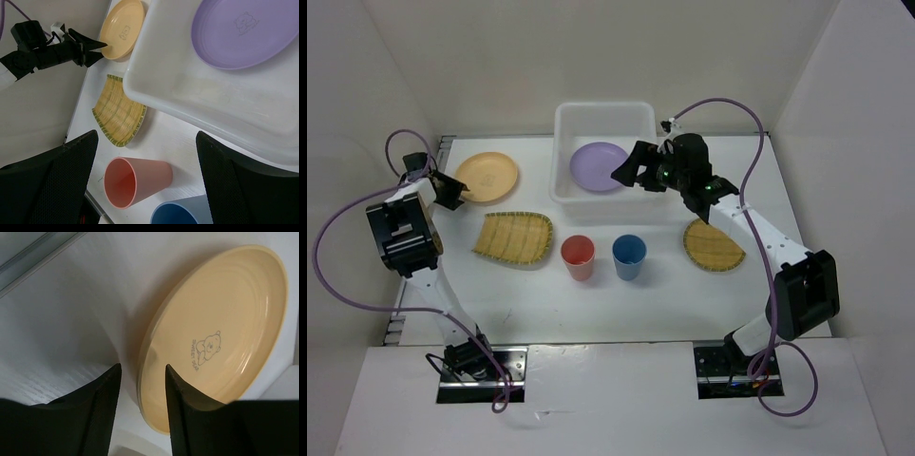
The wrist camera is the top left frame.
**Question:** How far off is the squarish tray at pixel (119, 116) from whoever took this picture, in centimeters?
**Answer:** approx. 52.6 centimeters

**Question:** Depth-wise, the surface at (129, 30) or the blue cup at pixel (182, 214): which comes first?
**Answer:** the blue cup at pixel (182, 214)

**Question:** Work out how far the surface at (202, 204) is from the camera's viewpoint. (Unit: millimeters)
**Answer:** approx. 260 millimeters

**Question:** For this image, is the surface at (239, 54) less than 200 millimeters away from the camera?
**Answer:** no

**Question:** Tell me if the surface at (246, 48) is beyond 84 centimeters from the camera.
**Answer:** no

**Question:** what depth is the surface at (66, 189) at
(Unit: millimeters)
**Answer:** approx. 96 millimeters

